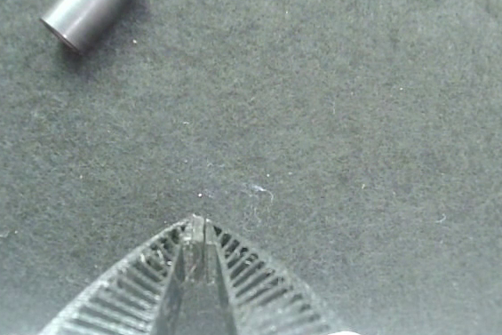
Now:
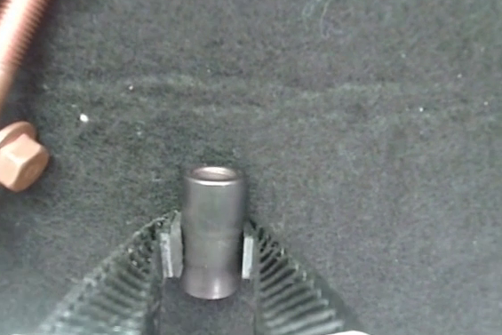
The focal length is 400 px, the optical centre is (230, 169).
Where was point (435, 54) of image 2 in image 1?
out of view
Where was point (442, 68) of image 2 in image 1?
out of view
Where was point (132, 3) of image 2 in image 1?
out of view
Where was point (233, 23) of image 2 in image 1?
out of view
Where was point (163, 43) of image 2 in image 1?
out of view
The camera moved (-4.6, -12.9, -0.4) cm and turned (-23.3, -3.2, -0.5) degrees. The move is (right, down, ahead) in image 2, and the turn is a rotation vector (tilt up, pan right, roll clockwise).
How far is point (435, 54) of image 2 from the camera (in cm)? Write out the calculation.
In image 1: out of view, so can't triangulate
Estimated depth ≈ 10.4 cm
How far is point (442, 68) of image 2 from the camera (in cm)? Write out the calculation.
In image 1: out of view, so can't triangulate
Estimated depth ≈ 10.5 cm
